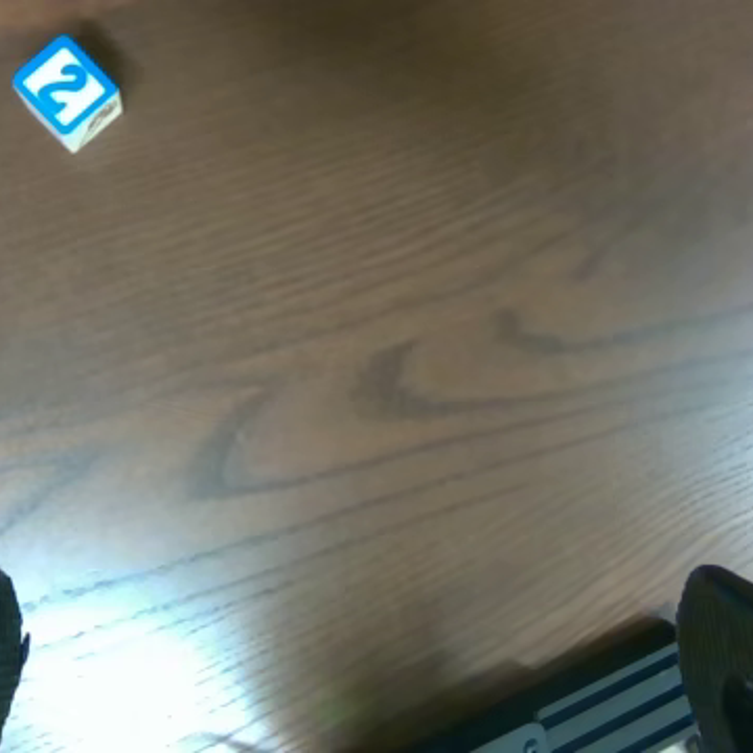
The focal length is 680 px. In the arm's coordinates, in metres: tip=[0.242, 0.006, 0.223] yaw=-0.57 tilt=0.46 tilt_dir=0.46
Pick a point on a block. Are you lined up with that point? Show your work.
Block: pixel (67, 90)
Going straight down, the gripper lands at: (217, 428)
Error right in the image ≈ -0.062 m
Error up in the image ≈ 0.139 m
Image right, in the arm's axes = (cos(yaw), sin(yaw)) = (cos(-0.57), sin(-0.57)) = (0.842, -0.540)
Image up, in the arm's axes = (-sin(yaw), cos(yaw)) = (0.540, 0.842)
Move = error right * image right + error up * image up = -0.062 * (0.842, -0.540) + 0.139 * (0.540, 0.842) = (0.023, 0.151) m
Goal = tip + move = (0.242, 0.006) + (0.023, 0.151) = (0.265, 0.157) m
Distance to move = sqrt(0.023^2 + 0.151^2) = 0.153 m
Lined up (within 0.02 m)? 0.153 >= 0.02, so no
